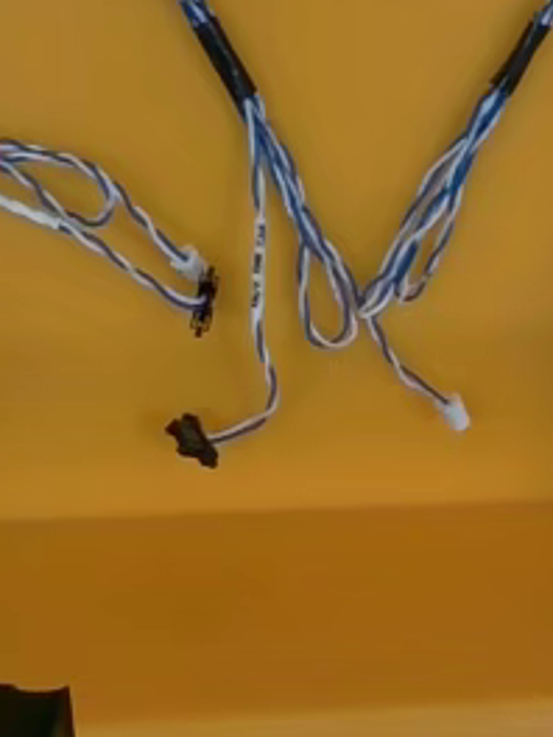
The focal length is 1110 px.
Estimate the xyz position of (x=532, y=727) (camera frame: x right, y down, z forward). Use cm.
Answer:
(5.3, 7.3, 24.0)

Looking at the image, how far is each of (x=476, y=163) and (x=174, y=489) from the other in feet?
0.361

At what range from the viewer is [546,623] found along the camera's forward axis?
25.8 cm

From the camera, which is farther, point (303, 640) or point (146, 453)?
point (146, 453)

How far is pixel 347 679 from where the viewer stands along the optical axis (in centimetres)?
24.4

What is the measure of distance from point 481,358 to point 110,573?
0.102 metres

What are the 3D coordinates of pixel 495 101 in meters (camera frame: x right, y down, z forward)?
(0.050, -0.060, 0.242)

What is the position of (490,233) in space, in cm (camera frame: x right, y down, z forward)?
(5.1, -3.2, 26.0)

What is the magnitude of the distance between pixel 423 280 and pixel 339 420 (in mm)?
42

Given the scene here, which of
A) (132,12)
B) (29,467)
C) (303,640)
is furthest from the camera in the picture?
(29,467)

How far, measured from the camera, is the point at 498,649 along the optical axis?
25.1cm

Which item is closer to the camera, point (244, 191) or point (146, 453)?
point (244, 191)

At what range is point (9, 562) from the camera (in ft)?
0.905

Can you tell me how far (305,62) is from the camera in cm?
23.9

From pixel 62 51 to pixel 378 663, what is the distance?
14.8 cm

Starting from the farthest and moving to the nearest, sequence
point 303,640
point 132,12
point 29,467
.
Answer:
point 29,467 → point 303,640 → point 132,12

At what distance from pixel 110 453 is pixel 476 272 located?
100 mm

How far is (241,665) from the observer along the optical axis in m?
0.248

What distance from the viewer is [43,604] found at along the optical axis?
0.866ft

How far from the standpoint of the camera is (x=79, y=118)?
242 mm

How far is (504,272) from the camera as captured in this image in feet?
0.869

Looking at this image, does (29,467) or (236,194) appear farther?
(29,467)
